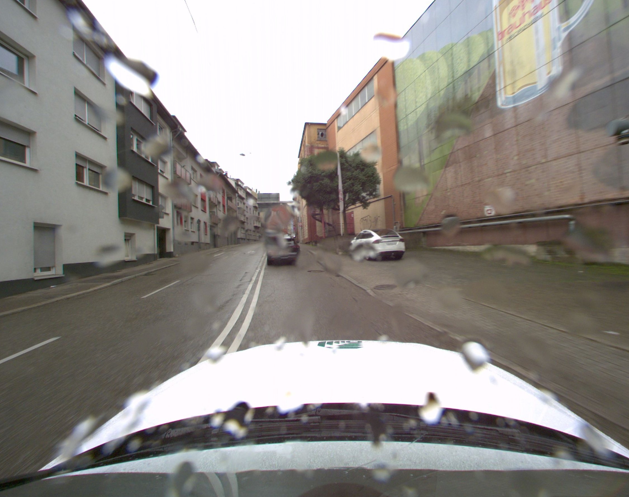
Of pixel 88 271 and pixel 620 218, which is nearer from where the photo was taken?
pixel 620 218

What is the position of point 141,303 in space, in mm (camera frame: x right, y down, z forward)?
(-4645, 1448, 7855)

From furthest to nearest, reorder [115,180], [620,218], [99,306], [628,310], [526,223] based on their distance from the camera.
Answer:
[115,180] → [526,223] → [620,218] → [99,306] → [628,310]

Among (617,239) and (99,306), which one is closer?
(99,306)

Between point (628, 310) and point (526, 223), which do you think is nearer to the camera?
point (628, 310)

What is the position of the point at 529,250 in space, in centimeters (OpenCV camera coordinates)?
(1103, 10, 1301)

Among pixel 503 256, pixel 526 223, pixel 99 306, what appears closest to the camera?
pixel 99 306

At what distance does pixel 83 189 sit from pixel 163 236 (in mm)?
10384

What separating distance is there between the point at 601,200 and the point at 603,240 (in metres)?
1.68

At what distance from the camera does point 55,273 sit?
11.8 metres

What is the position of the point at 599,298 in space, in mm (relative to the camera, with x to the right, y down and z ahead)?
(6611, 1143, 5810)

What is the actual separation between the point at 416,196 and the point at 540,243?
34.9 ft

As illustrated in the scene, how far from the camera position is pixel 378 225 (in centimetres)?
2611

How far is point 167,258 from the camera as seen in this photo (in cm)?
2312

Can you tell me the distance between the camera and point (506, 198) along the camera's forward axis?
1419cm

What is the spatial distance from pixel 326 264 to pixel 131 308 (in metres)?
9.34

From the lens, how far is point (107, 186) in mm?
14837

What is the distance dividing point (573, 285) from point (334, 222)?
29492 millimetres

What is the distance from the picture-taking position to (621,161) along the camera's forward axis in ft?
31.7

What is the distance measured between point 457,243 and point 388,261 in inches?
242

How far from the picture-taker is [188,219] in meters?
28.1

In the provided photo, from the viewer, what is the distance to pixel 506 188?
14161mm

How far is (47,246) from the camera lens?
37.5 ft
